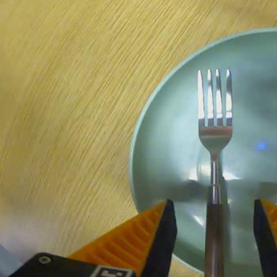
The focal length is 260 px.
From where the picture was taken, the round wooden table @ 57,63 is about 0.264 m away.
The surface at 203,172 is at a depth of 0.195 m.
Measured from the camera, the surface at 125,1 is 0.237 m away.
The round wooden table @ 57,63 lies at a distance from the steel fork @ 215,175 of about 0.204 m.
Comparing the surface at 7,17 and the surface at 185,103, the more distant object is the surface at 7,17.
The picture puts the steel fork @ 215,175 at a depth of 0.185 m.
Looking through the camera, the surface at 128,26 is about 0.233 m away.
